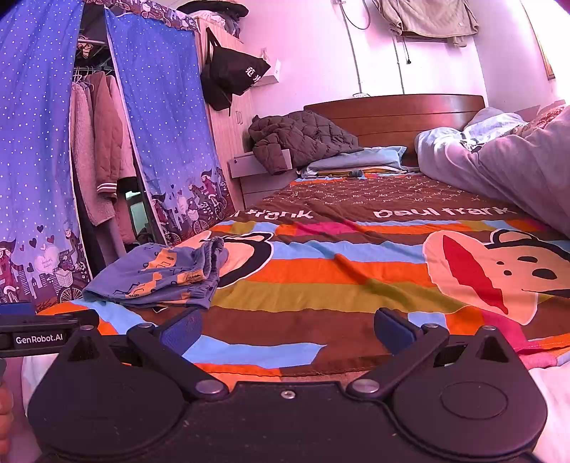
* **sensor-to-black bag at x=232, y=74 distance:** 1.3 meters.
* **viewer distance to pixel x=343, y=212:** 0.7 meters.
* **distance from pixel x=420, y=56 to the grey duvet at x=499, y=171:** 1.7 meters.
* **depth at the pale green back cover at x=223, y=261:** Not in the image.
